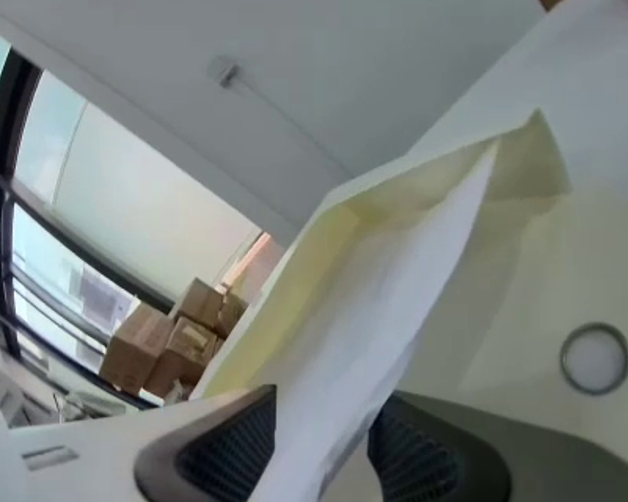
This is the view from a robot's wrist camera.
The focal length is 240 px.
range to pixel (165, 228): 49.6 inches.
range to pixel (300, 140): 31.8 inches.
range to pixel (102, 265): 48.4 inches.
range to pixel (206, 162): 31.6 inches.
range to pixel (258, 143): 31.6 inches.
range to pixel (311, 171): 33.8 inches.
